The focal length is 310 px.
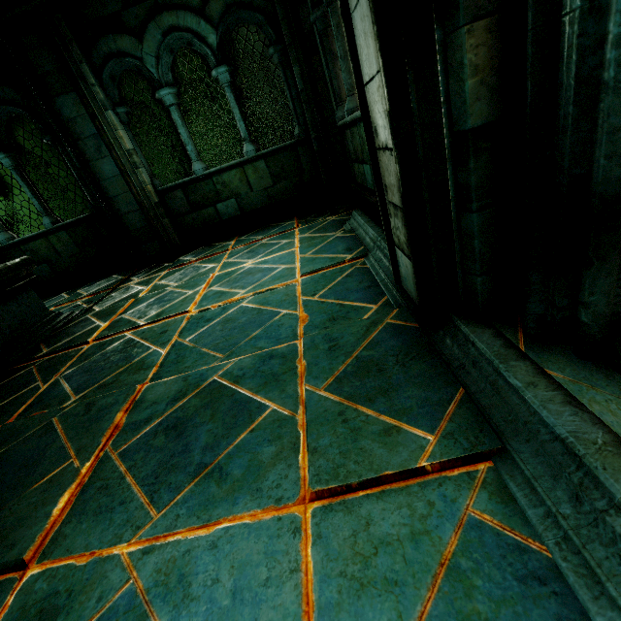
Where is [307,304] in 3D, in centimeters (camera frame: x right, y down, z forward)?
(-3, -5, 249)

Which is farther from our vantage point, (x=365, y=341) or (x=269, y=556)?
(x=365, y=341)

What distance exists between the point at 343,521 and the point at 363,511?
74mm

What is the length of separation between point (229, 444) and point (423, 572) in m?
0.93

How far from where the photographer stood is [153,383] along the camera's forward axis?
2.15 meters

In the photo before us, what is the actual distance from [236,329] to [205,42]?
4698 millimetres

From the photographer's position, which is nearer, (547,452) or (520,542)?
(520,542)

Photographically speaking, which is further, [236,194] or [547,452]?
[236,194]

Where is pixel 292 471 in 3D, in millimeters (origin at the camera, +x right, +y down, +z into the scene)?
(-72, 640, 1238)

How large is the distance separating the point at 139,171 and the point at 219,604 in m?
5.94

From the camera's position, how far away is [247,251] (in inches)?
181

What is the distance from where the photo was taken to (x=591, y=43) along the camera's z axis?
0.75m

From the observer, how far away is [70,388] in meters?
2.49

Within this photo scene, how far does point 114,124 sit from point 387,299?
5.34 m

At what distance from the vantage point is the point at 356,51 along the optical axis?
4.97 ft

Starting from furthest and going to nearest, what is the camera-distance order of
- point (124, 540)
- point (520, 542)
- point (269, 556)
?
point (124, 540) > point (269, 556) > point (520, 542)

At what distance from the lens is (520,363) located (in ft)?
3.77

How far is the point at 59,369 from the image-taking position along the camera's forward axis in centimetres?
291

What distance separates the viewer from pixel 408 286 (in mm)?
1938

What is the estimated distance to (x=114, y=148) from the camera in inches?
194

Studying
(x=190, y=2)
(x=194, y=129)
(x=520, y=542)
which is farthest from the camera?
(x=194, y=129)

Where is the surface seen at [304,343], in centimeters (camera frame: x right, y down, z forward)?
(-4, 21, 196)

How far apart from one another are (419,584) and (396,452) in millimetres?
375
